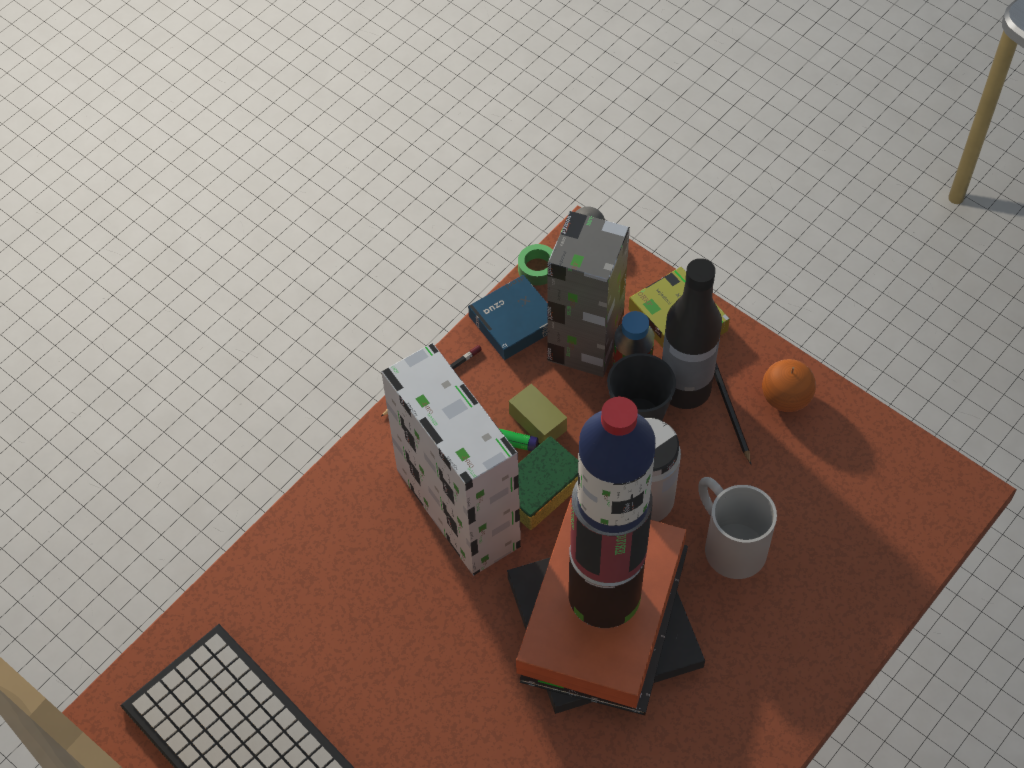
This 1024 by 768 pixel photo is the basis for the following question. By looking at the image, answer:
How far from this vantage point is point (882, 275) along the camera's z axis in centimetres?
293.5

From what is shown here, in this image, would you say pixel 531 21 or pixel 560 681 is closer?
pixel 560 681

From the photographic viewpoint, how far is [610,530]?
150.3 centimetres

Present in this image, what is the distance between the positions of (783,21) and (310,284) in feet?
3.52

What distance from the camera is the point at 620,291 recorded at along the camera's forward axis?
6.123ft

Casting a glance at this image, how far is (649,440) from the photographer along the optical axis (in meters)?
1.42

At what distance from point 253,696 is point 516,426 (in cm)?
42.4

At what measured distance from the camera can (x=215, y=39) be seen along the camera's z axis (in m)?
3.25

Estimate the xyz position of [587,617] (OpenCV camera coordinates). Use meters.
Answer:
(0.076, 0.235, 1.680)

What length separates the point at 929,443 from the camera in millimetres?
1876

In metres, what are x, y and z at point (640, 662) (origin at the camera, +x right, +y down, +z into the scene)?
(0.129, 0.279, 1.676)

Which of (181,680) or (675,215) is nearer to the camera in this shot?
(181,680)

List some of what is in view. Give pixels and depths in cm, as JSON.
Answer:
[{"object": "bottle", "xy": [615, 467], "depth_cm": 141.0}, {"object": "mug", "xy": [739, 521], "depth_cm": 181.8}]

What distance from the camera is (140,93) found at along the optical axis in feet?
10.45

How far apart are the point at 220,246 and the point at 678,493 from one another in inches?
54.88

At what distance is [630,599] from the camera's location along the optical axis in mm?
1651

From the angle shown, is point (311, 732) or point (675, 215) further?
point (675, 215)

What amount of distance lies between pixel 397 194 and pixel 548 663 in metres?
1.53
